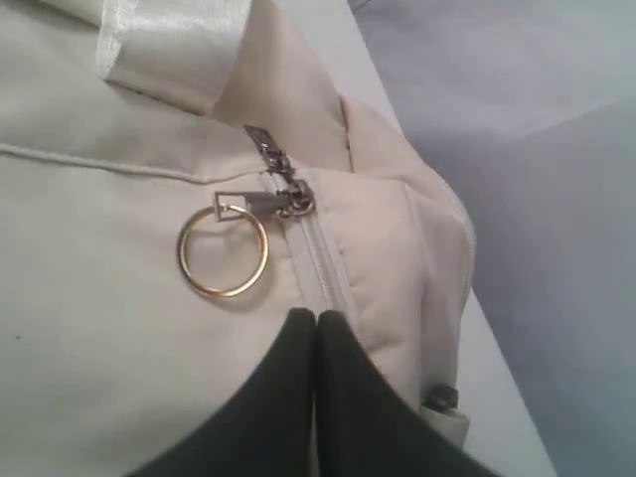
Going straight from the surface at [205, 31] to the surface at [341, 81] covers 176 millimetres.
The surface at [42, 315] and the surface at [445, 111] sit about 392 millimetres from each other.
Between the surface at [251, 351] and the surface at [205, 31], the one lying at greater depth is the surface at [205, 31].
From the camera's viewpoint, the farther of the surface at [341, 81] and the surface at [455, 450] is the surface at [341, 81].
The image puts the surface at [445, 111] at a depth of 451 millimetres.
The depth at the surface at [172, 285] is 153 millimetres.
In this image, the depth of the surface at [42, 315] is roughly 133 millimetres.
The distance separating the surface at [251, 351] and the surface at [455, 450] is roughly 94 millimetres.
